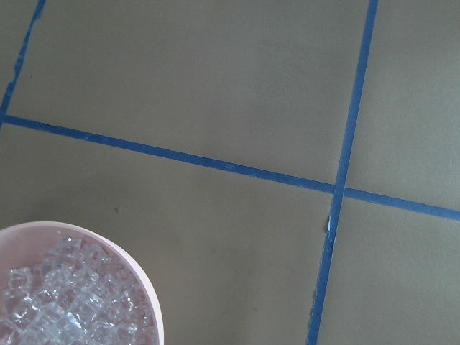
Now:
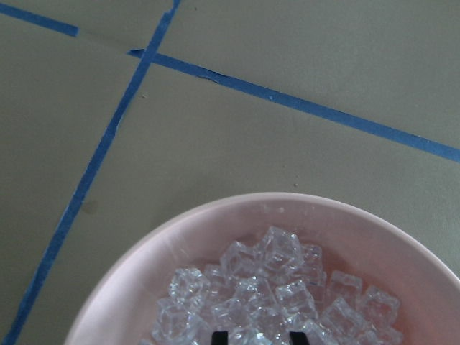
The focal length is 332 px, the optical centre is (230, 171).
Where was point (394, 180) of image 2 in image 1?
[172, 188]
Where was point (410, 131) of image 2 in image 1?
[183, 151]
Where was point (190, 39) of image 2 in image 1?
[29, 101]
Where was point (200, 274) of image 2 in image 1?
[27, 271]
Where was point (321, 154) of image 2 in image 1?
[123, 176]
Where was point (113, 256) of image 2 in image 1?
out of view
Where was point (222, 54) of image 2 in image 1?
[52, 109]
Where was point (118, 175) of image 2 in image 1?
out of view
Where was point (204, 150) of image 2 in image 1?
[43, 183]
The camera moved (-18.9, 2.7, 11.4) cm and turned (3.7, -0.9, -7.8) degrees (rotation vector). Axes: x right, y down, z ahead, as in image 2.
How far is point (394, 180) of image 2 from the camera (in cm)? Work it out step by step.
Same point in image 1: (172, 188)
Lens distortion: small
Without the rotation = (172, 188) rotated by (-3.7, 0.9, 7.8) degrees = (174, 202)
Disparity in x = 174 - 394 = -220 px
Pixels from centre = 174 - 230 = -56 px
Depth = (focal length * move right - pixels from centre * move ahead) / disparity = (332 * (-18.9) - (-56) * 11.4) / (-220) = (-6274.8 - (-638.4)) / (-220) = -5636.4 / (-220) = 25.6 cm
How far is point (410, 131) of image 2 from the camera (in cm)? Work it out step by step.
Same point in image 1: (183, 151)
Lens distortion: small
Without the rotation = (183, 151) rotated by (-3.7, 0.9, 7.8) degrees = (190, 167)
Disparity in x = 190 - 410 = -220 px
Pixels from centre = 190 - 230 = -40 px
Depth = (focal length * move right - pixels from centre * move ahead) / disparity = (332 * (-18.9) - (-40) * 11.4) / (-220) = (-6274.8 - (-456)) / (-220) = -5818.8 / (-220) = 26.4 cm
